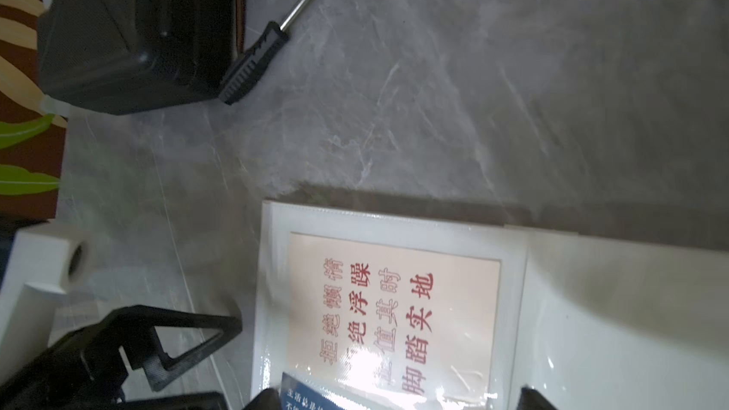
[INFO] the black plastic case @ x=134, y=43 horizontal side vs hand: left
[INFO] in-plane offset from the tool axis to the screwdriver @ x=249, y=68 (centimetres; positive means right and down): [-11.5, -9.9]
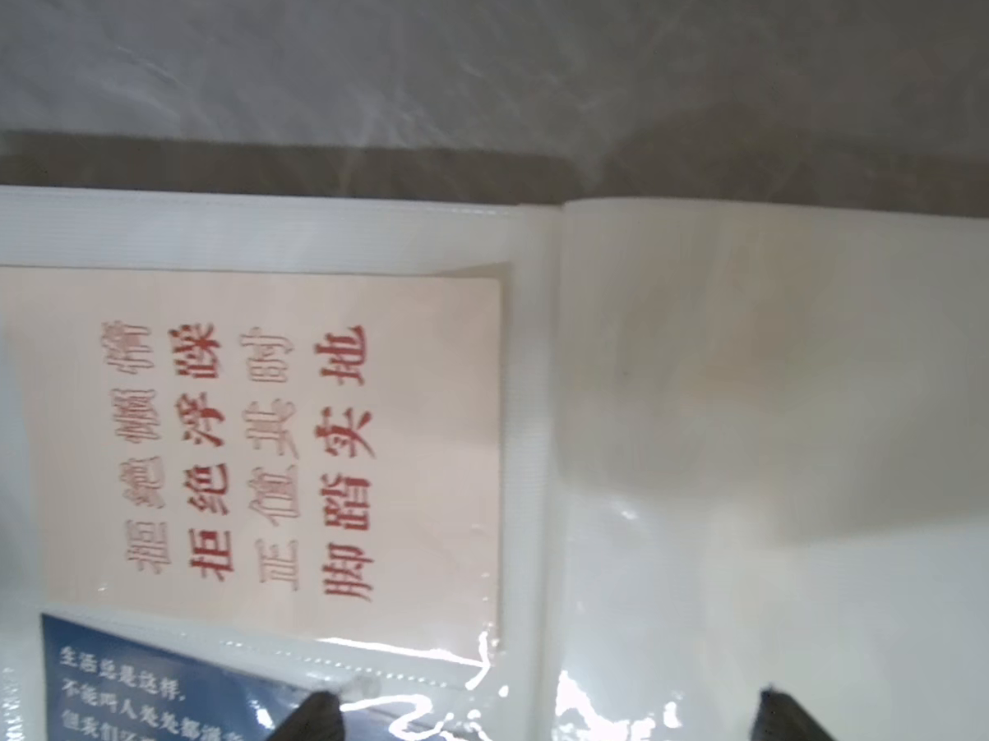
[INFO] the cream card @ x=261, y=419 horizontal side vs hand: left
